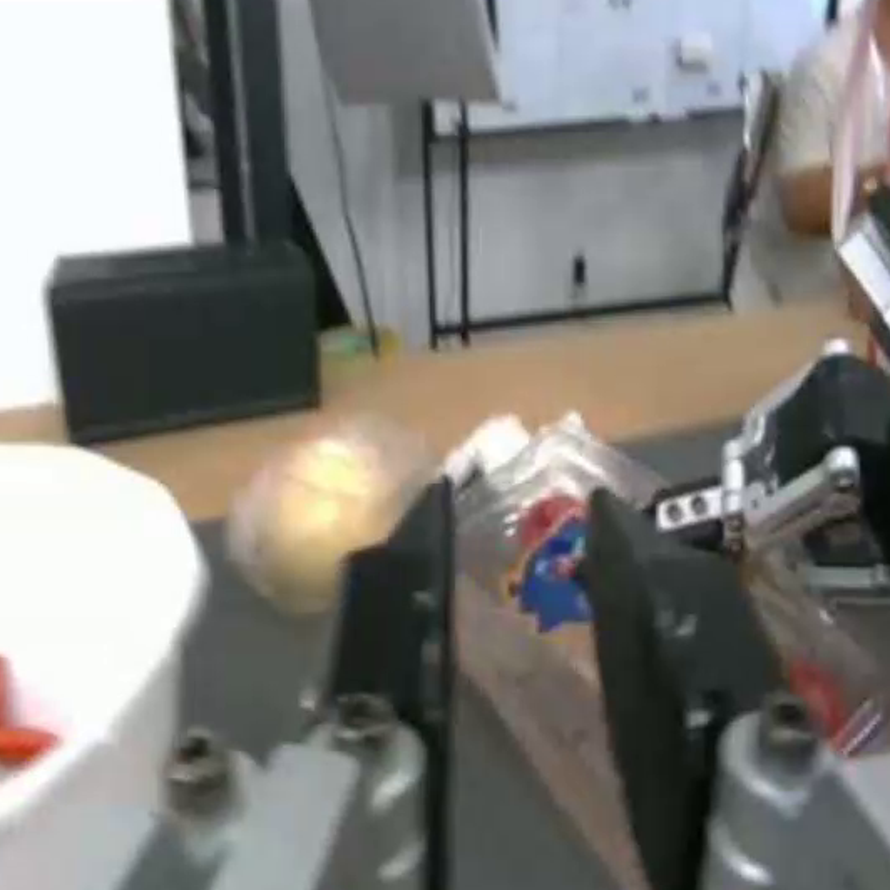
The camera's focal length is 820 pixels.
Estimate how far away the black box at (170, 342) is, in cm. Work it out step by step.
Real span ≈ 19.6 cm
Opposite edges: (54, 351), (314, 332)
Span in pixels = √((314 − 54)² + (351 − 332)²) = 261 px
Distance = focal length × real span / span in pixels = 820 × 19.6 / 261 = 61.6 cm
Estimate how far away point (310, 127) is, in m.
2.95
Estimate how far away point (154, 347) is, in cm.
62.9
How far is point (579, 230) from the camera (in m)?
3.37
